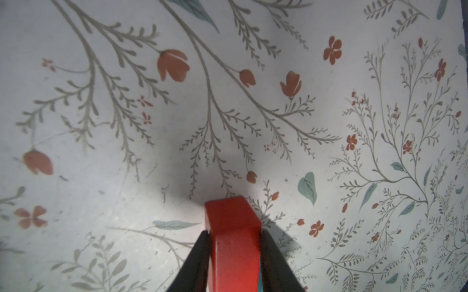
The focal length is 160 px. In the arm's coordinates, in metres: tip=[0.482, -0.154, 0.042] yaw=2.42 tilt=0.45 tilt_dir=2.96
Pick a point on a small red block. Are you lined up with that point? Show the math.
Small red block: at (233, 223)
Spot straight below the gripper: (234, 238)
Gap right in the image ≈ -0.001 m
Gap up in the image ≈ 0.012 m
Image right, in the arm's axes = (cos(yaw), sin(yaw)) = (cos(2.42), sin(2.42)) = (-0.751, 0.661)
Image up, in the arm's axes = (-sin(yaw), cos(yaw)) = (-0.661, -0.751)
Move = gap right × image right + gap up × image up = -0.001 × (-0.751, 0.661) + 0.012 × (-0.661, -0.751) = (-0.007, -0.010) m
Goal = tip + move = (0.482, -0.154) + (-0.007, -0.010) = (0.475, -0.164) m
Length of the move = √((-0.007)² + (-0.010)²) = 0.012 m
Lined up (within 0.02 m)? 0.012 < 0.02, so yes
